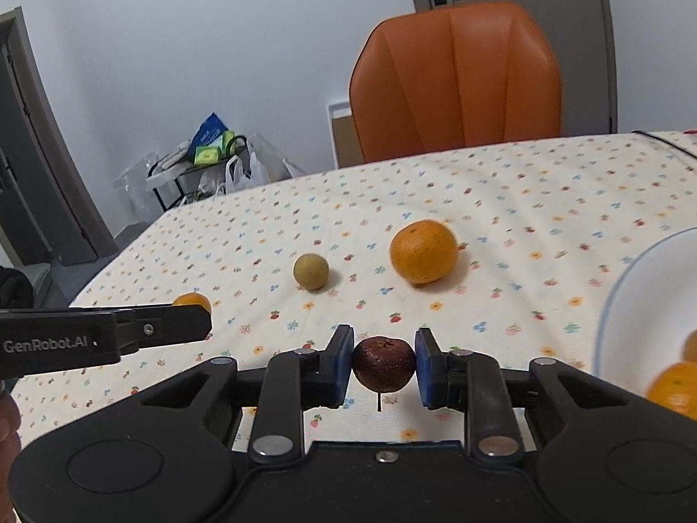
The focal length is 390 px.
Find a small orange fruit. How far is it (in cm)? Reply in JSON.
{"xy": [423, 250], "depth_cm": 23.8}
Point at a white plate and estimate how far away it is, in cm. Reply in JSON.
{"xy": [663, 297], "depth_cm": 16.0}
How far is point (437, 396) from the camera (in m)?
0.094
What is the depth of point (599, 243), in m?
0.244
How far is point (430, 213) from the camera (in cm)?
32.4
